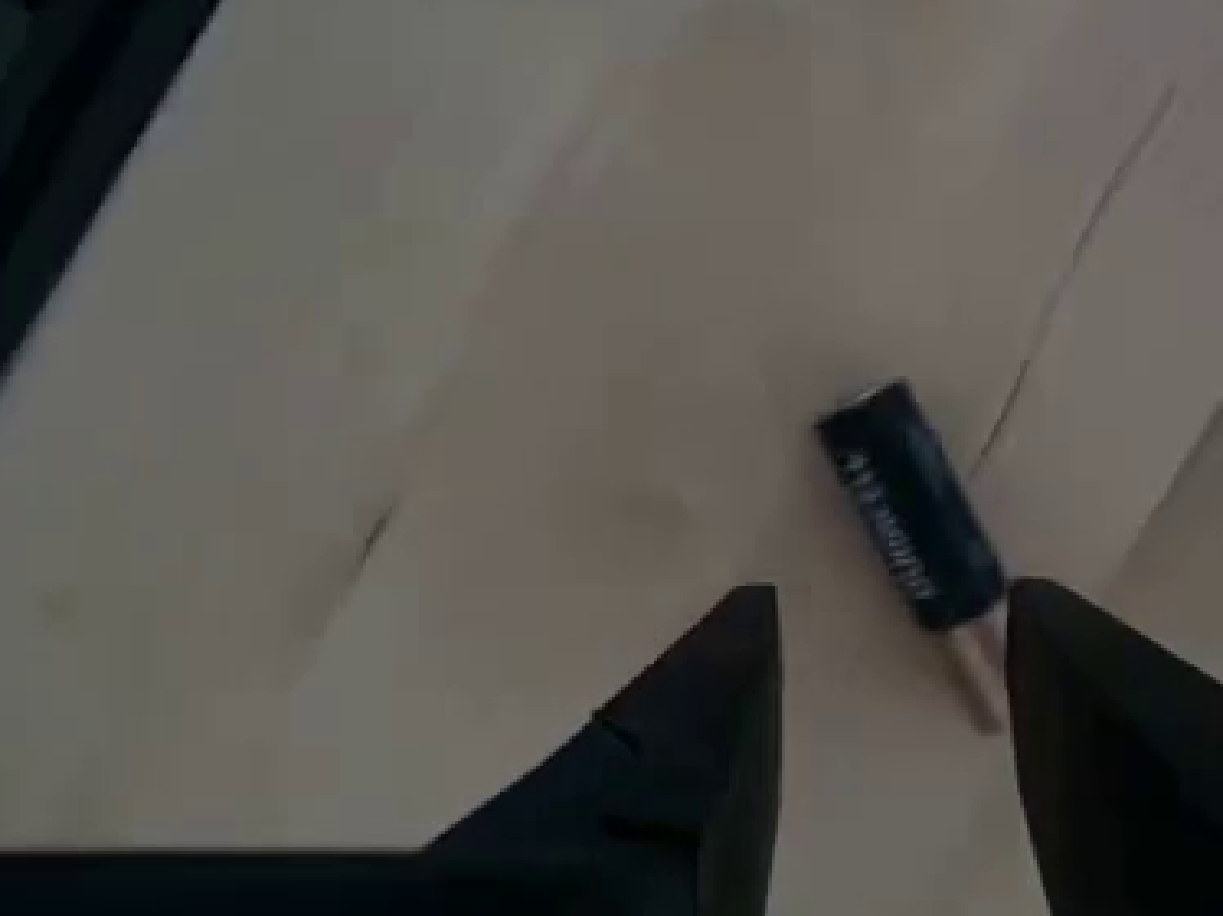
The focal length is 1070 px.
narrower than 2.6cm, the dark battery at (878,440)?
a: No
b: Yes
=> b
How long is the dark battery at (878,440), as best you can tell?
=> 3cm
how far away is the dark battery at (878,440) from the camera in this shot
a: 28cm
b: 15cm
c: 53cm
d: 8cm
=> b
